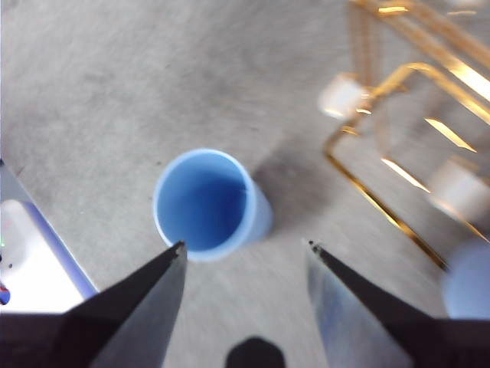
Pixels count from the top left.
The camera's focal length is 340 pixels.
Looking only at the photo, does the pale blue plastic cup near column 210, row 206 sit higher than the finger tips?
Yes.
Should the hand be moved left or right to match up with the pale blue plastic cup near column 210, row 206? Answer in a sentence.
The side of the gripper that the pale blue plastic cup near column 210, row 206 is on is the left.
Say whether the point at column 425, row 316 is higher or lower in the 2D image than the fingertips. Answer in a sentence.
In the 2D image, the point at column 425, row 316 appears lower than the fingertips.
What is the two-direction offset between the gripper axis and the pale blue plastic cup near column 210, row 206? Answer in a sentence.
The alignment correction needed for the pale blue plastic cup near column 210, row 206 in the gripper's own frame is 0.041 meters to the left and 0.072 meters down.
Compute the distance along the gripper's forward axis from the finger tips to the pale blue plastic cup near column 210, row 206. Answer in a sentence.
Along the gripper's pointing direction, the pale blue plastic cup near column 210, row 206 lies ahead of the fingertips by 0.203 meters.
